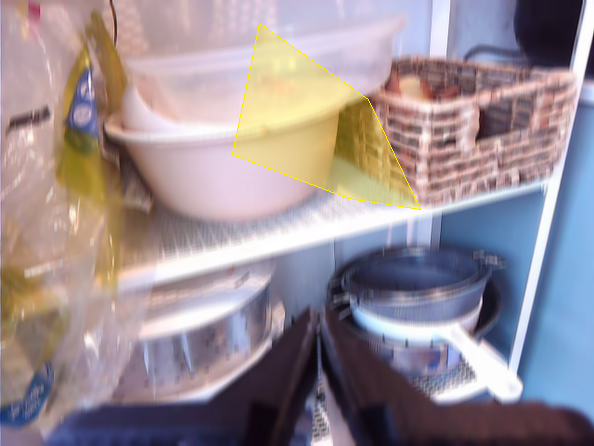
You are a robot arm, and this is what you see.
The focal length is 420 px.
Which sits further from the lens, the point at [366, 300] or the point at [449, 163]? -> The point at [366, 300].
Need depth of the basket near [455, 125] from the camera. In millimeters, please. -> 400 millimeters.
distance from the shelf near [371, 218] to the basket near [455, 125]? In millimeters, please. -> 122 millimeters.
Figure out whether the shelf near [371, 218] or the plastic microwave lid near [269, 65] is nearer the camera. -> The plastic microwave lid.
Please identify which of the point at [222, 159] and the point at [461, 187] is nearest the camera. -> The point at [222, 159].
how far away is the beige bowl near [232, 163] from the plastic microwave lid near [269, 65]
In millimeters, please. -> 88 millimeters.
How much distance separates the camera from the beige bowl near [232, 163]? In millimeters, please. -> 372 millimeters.
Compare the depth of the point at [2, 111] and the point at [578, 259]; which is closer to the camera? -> The point at [2, 111].
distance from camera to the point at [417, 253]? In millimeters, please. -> 724 millimeters.
